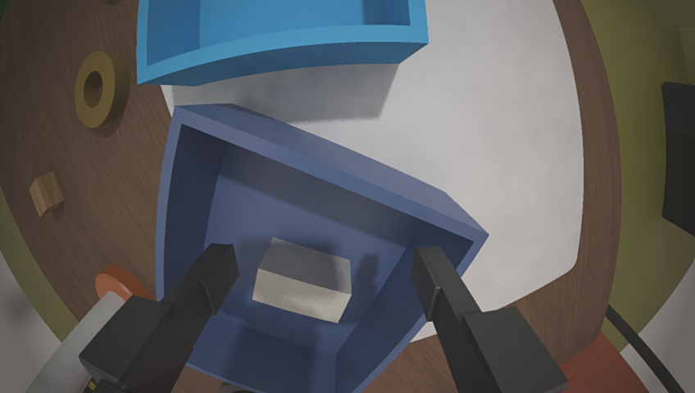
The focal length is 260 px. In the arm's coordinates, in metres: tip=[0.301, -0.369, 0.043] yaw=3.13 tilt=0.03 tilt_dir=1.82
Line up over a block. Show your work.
Block: at (303, 281)
Where the gripper would land: (329, 204)
Error right in the image: about -0.016 m
Error up in the image: about -0.037 m
Image right, in the arm's axes = (cos(yaw), sin(yaw)) = (cos(3.13), sin(3.13)) = (-1.000, 0.012)
Image up, in the arm's axes = (-sin(yaw), cos(yaw)) = (-0.012, -1.000)
Move = error right * image right + error up * image up = -0.016 * (-1.000, 0.012) + (-0.037) * (-0.012, -1.000) = (0.016, 0.037) m
Goal = tip + move = (0.301, -0.369) + (0.016, 0.037) = (0.317, -0.332) m
Length of the move = sqrt(0.016^2 + 0.037^2) = 0.040 m
Lined up to begin with (within 0.02 m)? 0.040 >= 0.02, so no
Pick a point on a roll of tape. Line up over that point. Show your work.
Roll of tape: at (111, 88)
Where the gripper would land: (329, 204)
Error right in the image: about -0.173 m
Error up in the image: about 0.100 m
Image right, in the arm's axes = (cos(yaw), sin(yaw)) = (cos(3.13), sin(3.13)) = (-1.000, 0.012)
Image up, in the arm's axes = (-sin(yaw), cos(yaw)) = (-0.012, -1.000)
Move = error right * image right + error up * image up = -0.173 * (-1.000, 0.012) + 0.100 * (-0.012, -1.000) = (0.172, -0.102) m
Goal = tip + move = (0.301, -0.369) + (0.172, -0.102) = (0.473, -0.471) m
Length of the move = sqrt(0.172^2 + (-0.102)^2) = 0.200 m
Lined up to begin with (within 0.02 m)? 0.200 >= 0.02, so no
